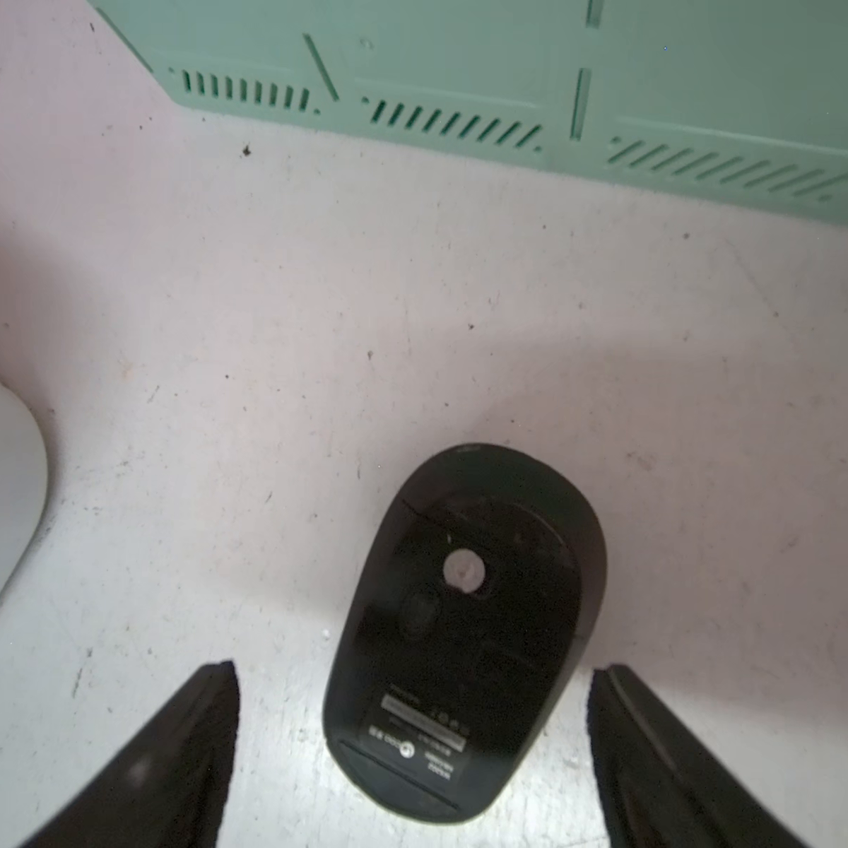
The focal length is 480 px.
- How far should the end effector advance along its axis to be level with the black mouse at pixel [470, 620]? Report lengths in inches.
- about 1.0 inches
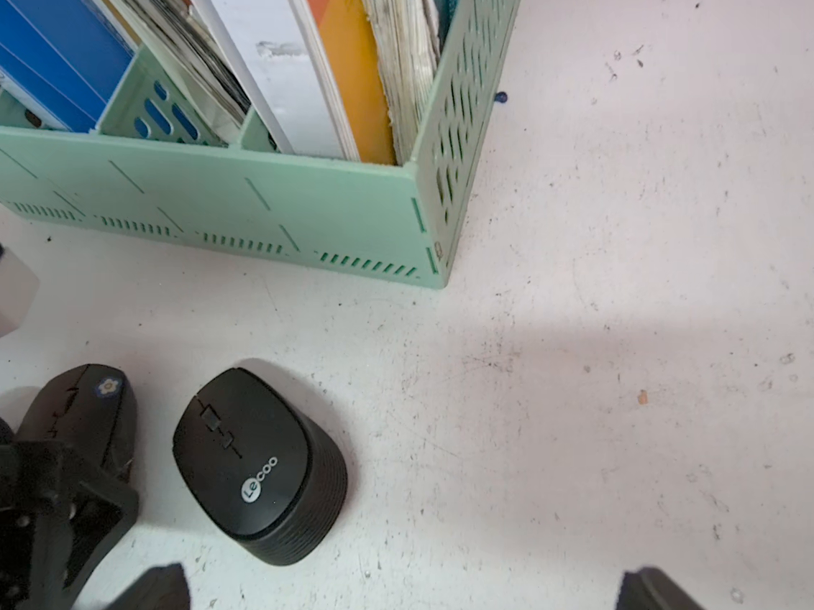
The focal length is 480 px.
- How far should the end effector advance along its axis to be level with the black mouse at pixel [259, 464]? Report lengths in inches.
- about 4.1 inches
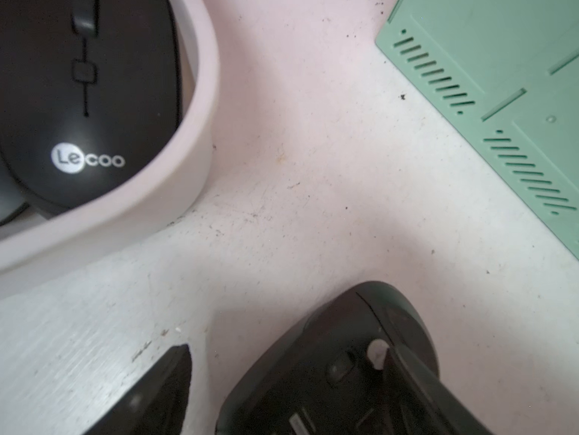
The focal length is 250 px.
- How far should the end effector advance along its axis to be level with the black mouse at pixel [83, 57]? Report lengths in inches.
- about 1.4 inches
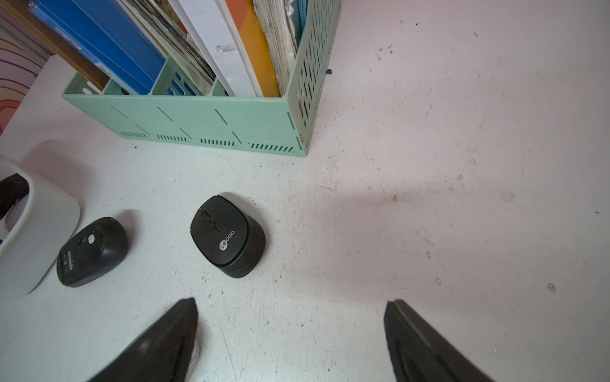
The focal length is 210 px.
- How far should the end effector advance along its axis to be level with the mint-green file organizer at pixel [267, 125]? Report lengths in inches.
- about 6.4 inches
